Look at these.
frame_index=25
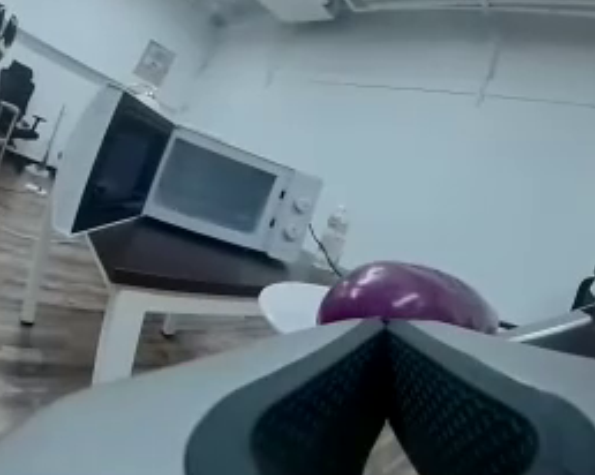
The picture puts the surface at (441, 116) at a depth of 2.4 meters.
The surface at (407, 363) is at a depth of 0.1 meters.
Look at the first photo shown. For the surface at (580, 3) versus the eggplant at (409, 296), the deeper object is the surface at (580, 3).
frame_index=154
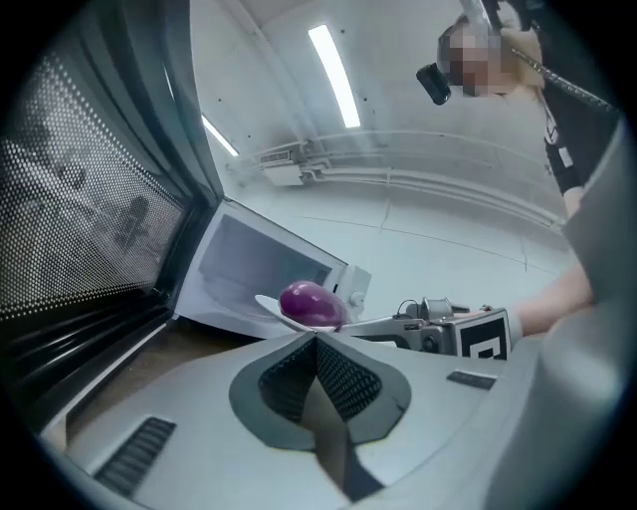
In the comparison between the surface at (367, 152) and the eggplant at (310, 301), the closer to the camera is the eggplant at (310, 301).
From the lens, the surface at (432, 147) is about 1.7 meters away.
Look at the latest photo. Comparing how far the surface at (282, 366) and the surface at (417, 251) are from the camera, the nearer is the surface at (282, 366).
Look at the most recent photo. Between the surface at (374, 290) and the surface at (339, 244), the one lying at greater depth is the surface at (339, 244).
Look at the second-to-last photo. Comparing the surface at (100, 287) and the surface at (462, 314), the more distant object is the surface at (100, 287).
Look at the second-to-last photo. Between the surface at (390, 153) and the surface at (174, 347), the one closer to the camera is the surface at (174, 347).
